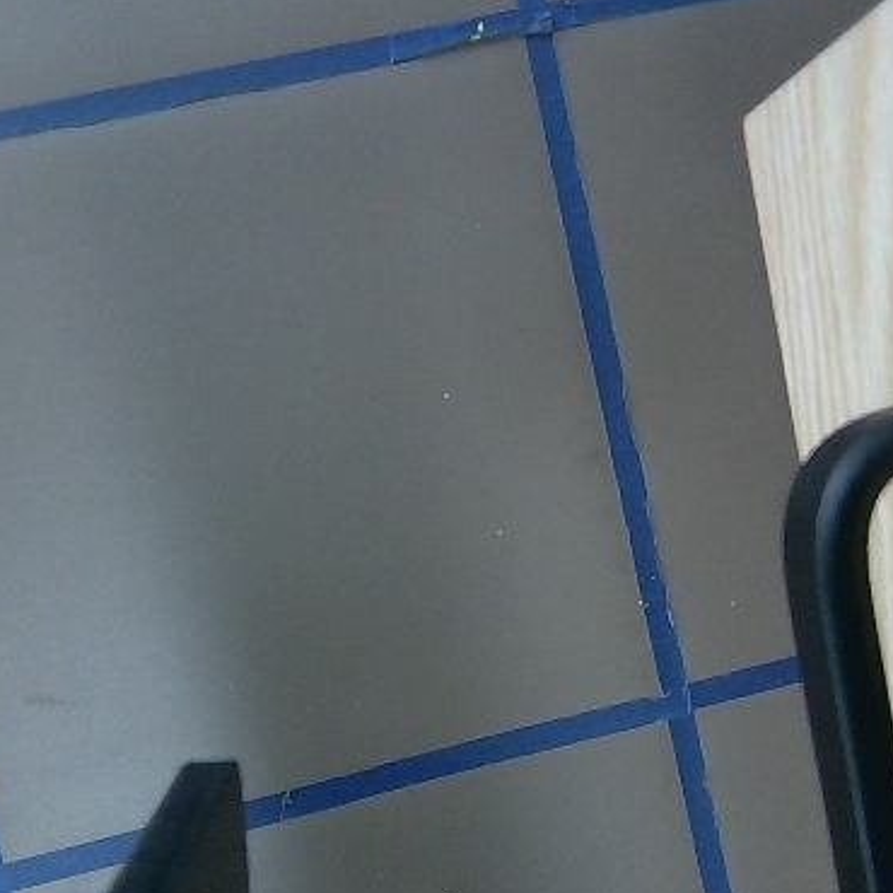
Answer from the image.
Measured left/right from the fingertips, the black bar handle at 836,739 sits 3.2 centimeters to the right.
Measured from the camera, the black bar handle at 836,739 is 14.4 centimeters away.
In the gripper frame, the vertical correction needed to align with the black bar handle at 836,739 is 1.3 centimeters up.
